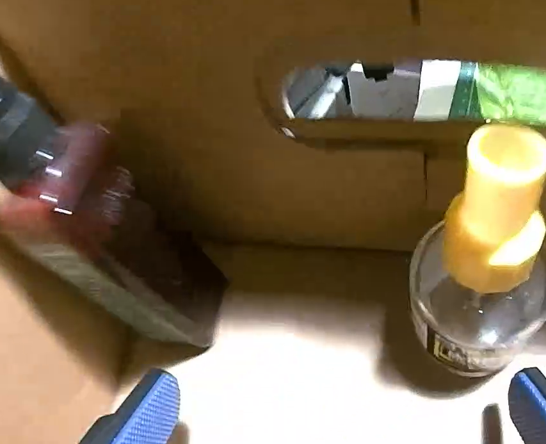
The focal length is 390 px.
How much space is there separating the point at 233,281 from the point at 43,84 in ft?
0.382

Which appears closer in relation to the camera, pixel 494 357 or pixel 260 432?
pixel 494 357

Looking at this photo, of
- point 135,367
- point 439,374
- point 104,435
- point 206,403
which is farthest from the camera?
point 135,367

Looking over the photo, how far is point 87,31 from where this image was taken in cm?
9.8

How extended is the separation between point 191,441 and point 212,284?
6.7 cm

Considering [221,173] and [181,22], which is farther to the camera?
[221,173]

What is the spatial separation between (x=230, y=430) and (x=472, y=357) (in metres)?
0.096

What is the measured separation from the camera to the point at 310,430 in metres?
0.131

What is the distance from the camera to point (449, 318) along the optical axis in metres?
0.096

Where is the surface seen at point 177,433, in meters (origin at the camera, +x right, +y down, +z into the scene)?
(-0.043, 0.086, 0.146)

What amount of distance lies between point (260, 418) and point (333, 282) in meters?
0.063

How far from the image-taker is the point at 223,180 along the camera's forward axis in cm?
14.4

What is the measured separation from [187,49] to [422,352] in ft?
0.425

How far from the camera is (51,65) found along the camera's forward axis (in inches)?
4.39

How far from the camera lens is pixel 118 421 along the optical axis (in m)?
0.087

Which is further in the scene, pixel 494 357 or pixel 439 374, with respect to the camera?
pixel 439 374

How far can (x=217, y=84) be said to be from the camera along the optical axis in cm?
10.7

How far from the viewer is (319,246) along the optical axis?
0.168 m

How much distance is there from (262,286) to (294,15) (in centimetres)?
11.7

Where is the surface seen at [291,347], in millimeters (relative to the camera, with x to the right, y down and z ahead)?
(7, 50, 152)

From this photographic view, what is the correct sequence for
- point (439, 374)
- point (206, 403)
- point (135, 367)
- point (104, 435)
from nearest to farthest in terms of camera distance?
point (104, 435)
point (439, 374)
point (206, 403)
point (135, 367)

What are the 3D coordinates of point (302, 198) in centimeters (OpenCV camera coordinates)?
(1.0, -0.8, 14.1)

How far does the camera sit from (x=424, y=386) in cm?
12.8
